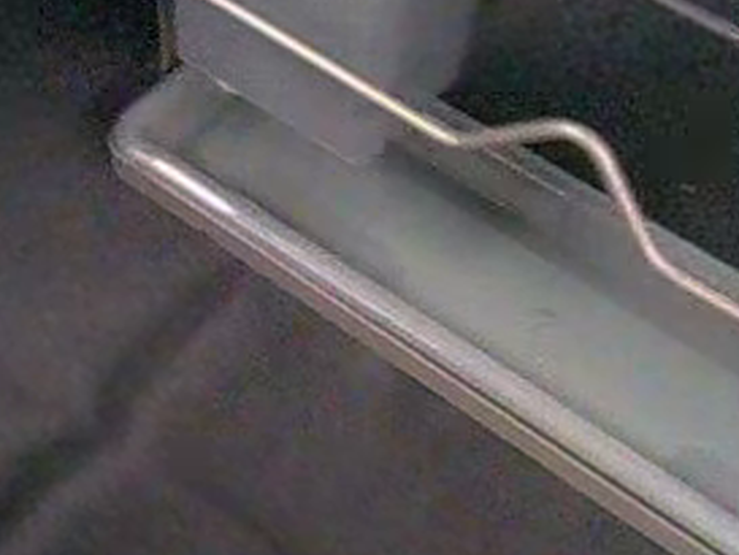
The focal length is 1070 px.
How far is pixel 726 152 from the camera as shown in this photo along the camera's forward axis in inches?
12.86

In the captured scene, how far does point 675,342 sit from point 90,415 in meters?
0.146

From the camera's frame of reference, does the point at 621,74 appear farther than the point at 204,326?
Yes

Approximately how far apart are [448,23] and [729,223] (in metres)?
0.115

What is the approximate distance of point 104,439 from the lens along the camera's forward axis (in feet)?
0.834

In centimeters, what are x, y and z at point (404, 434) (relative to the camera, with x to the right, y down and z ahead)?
(0.8, 3.9, 26.3)

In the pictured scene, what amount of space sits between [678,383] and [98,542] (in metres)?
0.146

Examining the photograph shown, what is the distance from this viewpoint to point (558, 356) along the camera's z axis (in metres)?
0.273

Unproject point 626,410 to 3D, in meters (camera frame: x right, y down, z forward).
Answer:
(0.061, 0.033, 0.267)

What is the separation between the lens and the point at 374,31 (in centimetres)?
21.8

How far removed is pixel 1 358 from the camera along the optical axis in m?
0.262

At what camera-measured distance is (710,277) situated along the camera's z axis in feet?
0.935

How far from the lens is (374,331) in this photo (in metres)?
0.269

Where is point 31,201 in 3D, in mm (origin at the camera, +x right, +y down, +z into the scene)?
(-93, -21, 288)

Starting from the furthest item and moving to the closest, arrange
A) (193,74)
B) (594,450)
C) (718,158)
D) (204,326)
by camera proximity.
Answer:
(718,158) > (193,74) > (204,326) > (594,450)

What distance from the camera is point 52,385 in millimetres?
260

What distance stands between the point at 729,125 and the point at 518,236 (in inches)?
3.32

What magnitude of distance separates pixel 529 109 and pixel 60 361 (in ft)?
0.505

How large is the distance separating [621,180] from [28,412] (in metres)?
0.151

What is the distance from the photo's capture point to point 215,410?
0.859ft

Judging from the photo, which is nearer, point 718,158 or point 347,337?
point 347,337

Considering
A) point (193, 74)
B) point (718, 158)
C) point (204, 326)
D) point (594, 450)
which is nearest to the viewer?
point (594, 450)

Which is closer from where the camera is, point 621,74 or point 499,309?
point 499,309
